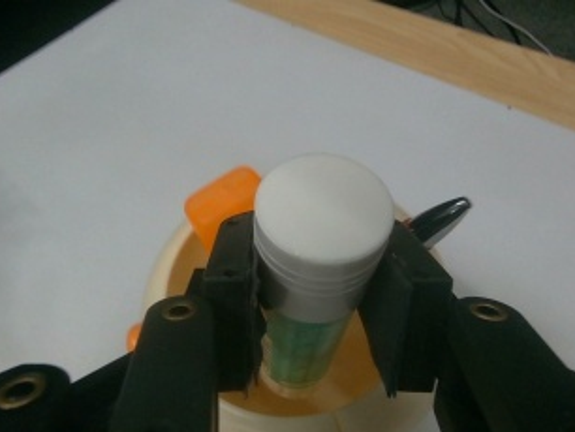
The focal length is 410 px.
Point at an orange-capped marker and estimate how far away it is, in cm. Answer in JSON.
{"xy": [222, 200], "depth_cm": 12.4}
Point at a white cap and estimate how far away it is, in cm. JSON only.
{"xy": [350, 211], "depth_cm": 7.6}
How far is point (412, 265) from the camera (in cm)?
7.6
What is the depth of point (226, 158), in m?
0.293
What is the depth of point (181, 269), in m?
0.139
